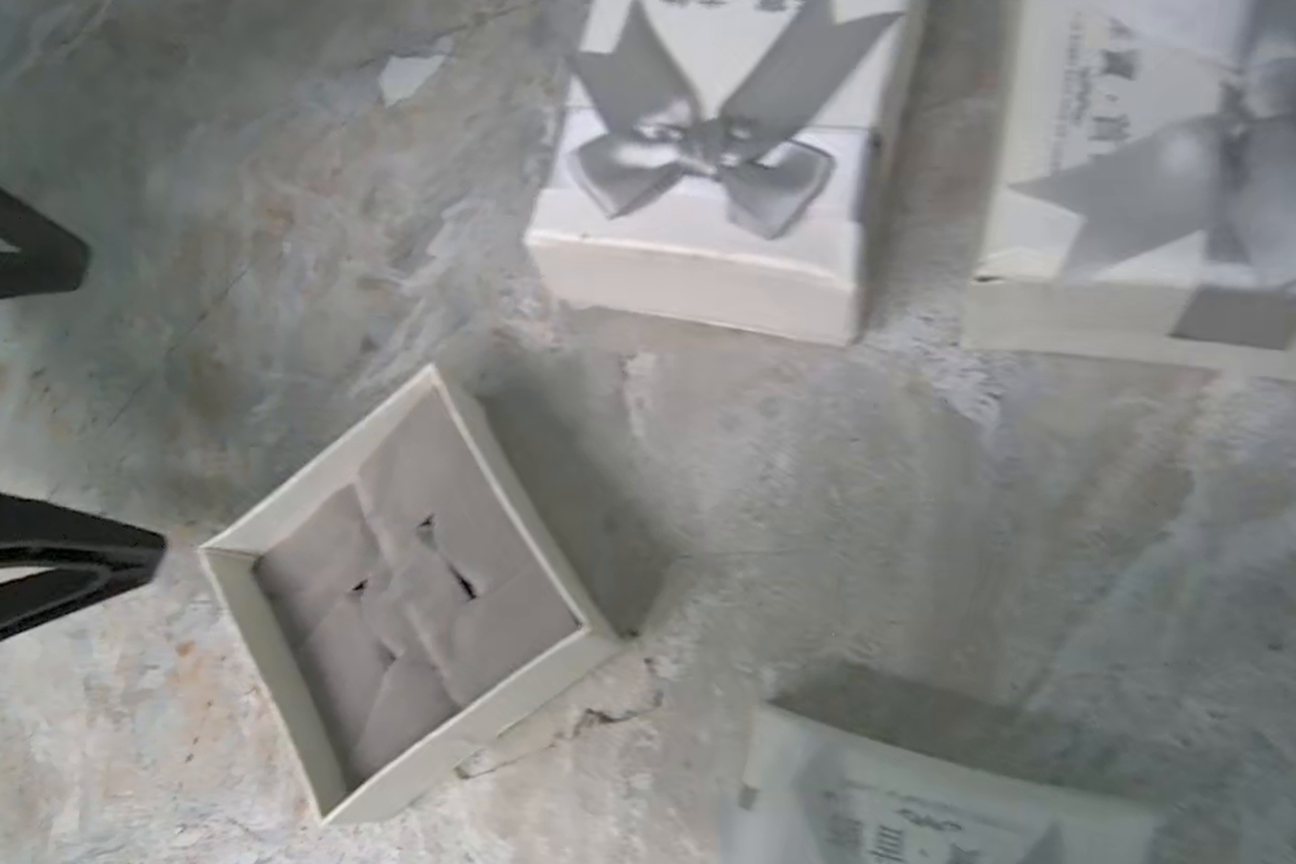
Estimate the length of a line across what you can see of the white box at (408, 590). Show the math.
Real size ≈ 7.5 cm
Opposite edges: (268, 694), (530, 502)
Apparent size = √((530 - 268)² + (694 - 502)²) = 325 px
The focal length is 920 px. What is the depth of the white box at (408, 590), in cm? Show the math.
Distance = focal length × real size / apparent size = 920 × 7.5 / 325 = 21.2 cm
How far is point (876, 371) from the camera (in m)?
0.224
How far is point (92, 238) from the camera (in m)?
0.299
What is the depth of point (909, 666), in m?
0.209
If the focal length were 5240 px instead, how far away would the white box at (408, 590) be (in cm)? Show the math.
Distance = focal length × real size / apparent size = 5240 × 7.5 / 325 = 120.9 cm
